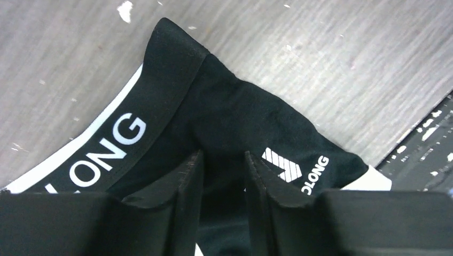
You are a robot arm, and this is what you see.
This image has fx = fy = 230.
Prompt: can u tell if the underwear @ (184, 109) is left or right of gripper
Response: Left.

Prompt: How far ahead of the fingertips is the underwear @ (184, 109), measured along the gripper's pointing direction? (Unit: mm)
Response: 16 mm.

